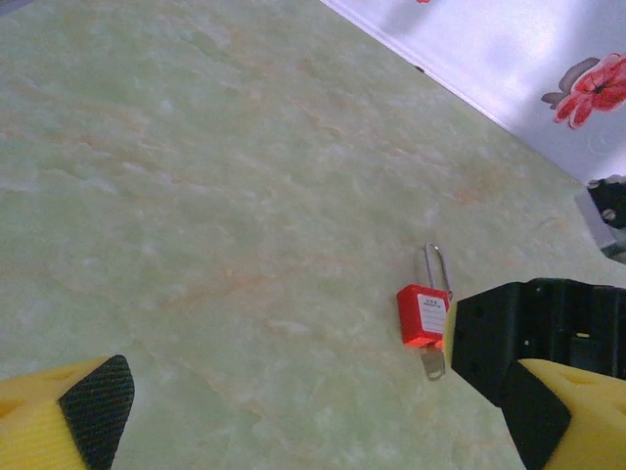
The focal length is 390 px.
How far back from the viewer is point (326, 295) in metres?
0.294

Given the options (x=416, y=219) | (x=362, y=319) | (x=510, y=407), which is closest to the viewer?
(x=510, y=407)

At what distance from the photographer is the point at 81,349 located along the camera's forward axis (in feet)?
0.686

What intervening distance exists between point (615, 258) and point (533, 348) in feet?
0.228

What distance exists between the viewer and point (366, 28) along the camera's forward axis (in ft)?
1.716

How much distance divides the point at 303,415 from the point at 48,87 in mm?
292

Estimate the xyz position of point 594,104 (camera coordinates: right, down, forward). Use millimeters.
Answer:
(375, -174, 507)

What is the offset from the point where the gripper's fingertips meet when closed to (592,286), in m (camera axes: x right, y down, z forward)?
(0.126, -0.006, 0.079)

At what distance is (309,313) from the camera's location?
11.04 inches

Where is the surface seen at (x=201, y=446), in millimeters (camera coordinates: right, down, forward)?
(-62, 117, 212)

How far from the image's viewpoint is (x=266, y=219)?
30.4 centimetres

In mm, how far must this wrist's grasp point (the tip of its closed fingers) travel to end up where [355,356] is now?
196

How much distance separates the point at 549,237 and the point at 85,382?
52.5 cm

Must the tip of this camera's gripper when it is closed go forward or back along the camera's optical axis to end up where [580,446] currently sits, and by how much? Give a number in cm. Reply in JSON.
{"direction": "back", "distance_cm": 2.8}

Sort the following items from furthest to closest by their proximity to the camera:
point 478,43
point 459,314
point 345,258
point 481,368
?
point 478,43 → point 345,258 → point 459,314 → point 481,368

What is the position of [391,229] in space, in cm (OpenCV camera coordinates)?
(7.4, -0.5, 36.0)

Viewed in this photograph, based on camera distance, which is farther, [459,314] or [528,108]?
[528,108]

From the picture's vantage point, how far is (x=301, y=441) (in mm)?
235

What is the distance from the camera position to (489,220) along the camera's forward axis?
0.436m

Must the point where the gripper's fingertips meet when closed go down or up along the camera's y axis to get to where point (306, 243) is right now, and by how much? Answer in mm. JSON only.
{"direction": "up", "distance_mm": 23}

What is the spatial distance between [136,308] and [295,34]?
365mm

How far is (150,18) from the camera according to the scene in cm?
35.8

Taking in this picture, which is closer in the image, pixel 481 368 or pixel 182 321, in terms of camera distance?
pixel 481 368

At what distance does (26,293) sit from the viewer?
0.691ft

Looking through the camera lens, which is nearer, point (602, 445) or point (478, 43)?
point (602, 445)

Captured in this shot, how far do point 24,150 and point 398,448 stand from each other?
12.51 inches

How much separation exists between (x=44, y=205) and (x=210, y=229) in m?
0.103
